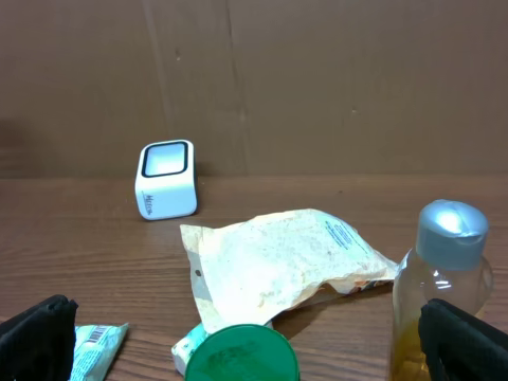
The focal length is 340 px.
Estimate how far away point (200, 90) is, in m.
0.605
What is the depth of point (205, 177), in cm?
66.6
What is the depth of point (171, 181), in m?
0.513
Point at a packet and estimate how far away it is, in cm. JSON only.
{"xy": [265, 259], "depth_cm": 34.0}
